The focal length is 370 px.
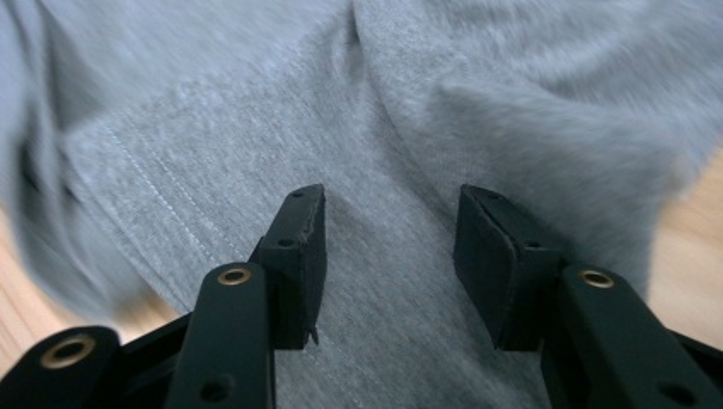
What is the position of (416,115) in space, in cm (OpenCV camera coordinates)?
(1.7, -2.7, 11.3)

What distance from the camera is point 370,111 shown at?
0.416ft

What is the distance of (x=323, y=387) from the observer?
87 millimetres

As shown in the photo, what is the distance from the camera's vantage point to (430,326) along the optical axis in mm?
92

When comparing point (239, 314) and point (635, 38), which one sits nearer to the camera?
point (239, 314)

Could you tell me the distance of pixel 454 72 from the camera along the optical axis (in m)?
0.123

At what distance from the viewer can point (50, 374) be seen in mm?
54

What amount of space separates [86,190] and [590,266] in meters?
0.130

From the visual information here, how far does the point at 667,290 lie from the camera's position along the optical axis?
0.106m

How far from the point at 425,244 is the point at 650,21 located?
12.4cm

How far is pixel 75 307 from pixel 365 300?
7.1 cm

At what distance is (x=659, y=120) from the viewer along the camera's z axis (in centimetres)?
11.4

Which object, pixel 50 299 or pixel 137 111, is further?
pixel 137 111

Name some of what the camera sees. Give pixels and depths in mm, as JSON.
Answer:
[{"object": "grey cloth", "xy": [258, 128], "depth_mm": 122}]

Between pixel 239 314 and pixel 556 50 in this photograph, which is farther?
pixel 556 50

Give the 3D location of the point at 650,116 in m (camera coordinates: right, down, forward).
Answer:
(0.091, -0.028, 0.116)

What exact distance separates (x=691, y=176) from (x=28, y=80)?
22.8 centimetres

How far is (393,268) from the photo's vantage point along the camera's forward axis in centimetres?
9.9
